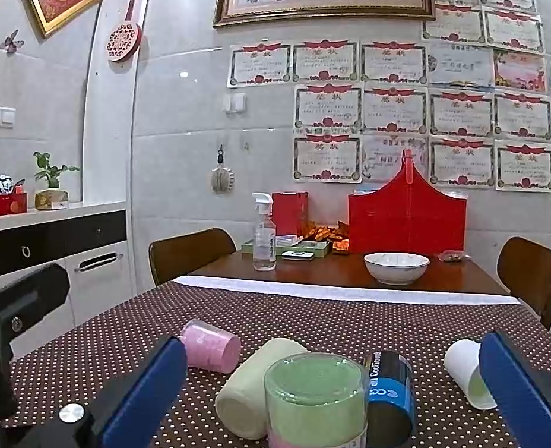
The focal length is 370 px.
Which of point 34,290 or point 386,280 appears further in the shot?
point 386,280

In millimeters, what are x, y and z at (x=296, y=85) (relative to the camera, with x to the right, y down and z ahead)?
(75, -580, 1459)

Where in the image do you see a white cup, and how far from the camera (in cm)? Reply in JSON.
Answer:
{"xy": [466, 373], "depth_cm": 34.4}

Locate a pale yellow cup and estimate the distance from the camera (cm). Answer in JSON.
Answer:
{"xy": [251, 397], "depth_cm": 31.1}

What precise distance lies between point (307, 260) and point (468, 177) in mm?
741

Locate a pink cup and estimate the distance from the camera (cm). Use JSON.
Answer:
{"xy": [212, 346], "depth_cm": 45.1}

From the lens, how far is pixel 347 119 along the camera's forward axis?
1416 millimetres

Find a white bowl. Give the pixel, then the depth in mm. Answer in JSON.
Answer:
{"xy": [395, 267], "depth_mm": 837}

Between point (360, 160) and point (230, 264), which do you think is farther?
point (360, 160)

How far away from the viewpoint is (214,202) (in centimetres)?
161.3

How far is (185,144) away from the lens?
5.339 ft

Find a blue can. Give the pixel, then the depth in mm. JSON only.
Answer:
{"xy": [389, 403], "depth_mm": 285}

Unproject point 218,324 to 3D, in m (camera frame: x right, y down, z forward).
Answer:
(-0.105, 0.178, 0.635)

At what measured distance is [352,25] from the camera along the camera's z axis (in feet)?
4.476

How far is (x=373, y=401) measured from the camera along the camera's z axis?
289mm

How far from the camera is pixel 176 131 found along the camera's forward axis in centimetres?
163.8

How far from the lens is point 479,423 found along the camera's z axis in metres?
0.311

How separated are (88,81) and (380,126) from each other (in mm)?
1565

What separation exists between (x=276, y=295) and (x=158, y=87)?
4.316ft

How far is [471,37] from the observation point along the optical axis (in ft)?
4.022

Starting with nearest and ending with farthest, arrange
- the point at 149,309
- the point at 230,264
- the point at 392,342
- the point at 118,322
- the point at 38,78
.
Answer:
the point at 392,342, the point at 118,322, the point at 149,309, the point at 230,264, the point at 38,78

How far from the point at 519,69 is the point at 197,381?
1584mm
